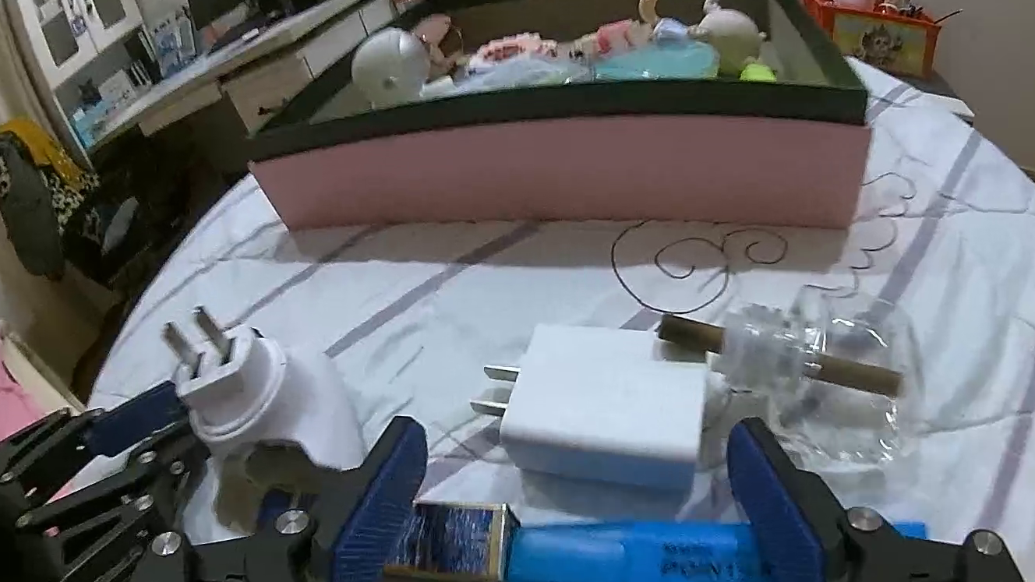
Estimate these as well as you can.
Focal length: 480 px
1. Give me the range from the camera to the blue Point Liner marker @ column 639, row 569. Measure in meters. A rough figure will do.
about 0.09 m
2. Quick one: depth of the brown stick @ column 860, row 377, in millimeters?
about 112 mm
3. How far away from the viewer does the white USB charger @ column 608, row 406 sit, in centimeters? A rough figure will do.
about 11 cm
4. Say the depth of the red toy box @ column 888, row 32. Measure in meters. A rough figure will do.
about 0.80 m
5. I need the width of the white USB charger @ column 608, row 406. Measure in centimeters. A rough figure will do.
about 5 cm
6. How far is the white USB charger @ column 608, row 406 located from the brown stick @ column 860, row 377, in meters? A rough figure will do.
about 0.07 m
